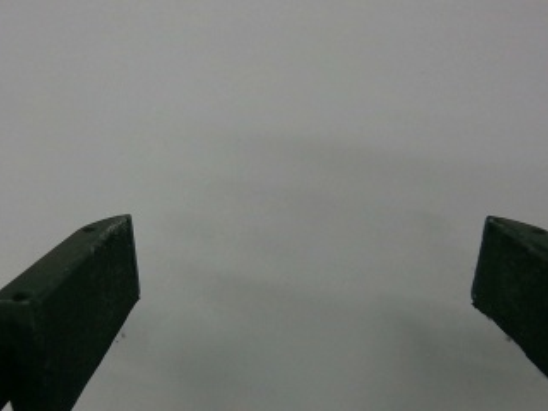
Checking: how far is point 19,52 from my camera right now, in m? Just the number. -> 0.203
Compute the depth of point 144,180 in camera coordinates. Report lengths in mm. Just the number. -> 147
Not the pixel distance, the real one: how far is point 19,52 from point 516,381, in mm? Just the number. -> 266
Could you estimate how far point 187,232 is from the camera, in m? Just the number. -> 0.134
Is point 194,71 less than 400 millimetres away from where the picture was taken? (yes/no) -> yes
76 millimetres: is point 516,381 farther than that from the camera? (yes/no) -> yes
